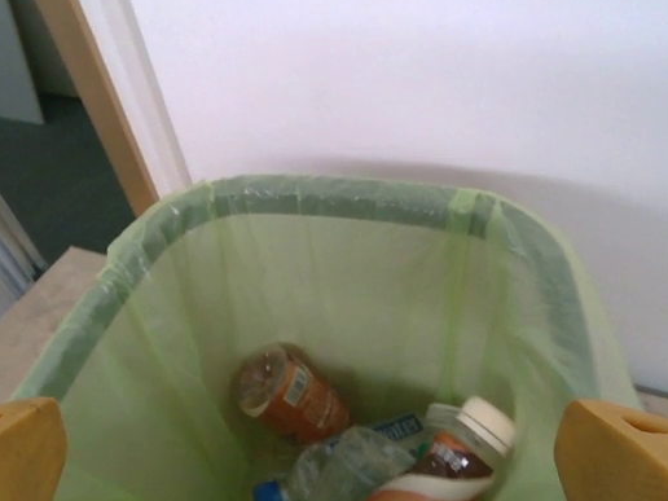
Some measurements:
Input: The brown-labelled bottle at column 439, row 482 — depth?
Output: 11 in
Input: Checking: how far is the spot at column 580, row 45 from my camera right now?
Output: 13 in
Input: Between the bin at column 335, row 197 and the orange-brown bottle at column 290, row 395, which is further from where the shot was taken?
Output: the orange-brown bottle
